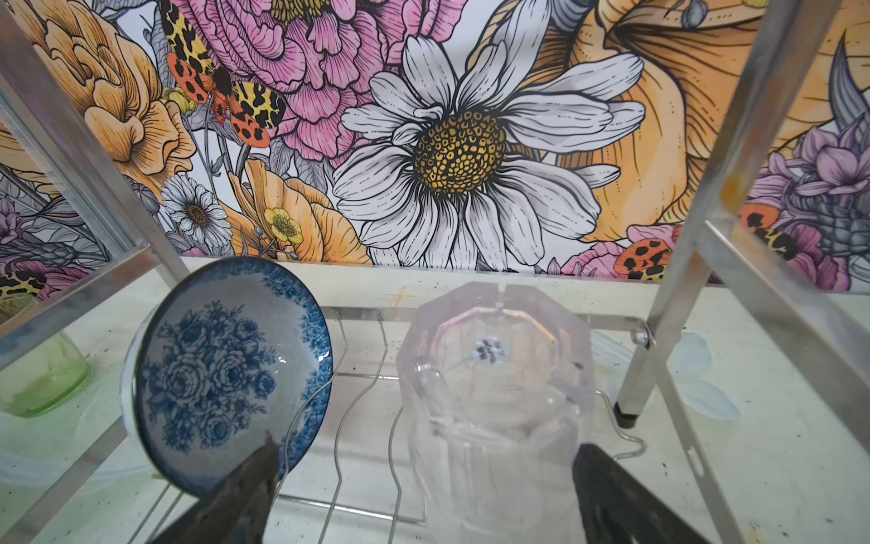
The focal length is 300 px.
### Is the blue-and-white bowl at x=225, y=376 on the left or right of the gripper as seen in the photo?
left

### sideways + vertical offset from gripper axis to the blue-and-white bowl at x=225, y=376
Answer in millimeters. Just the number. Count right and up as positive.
-127, -48

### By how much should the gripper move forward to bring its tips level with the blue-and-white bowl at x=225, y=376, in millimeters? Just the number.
91

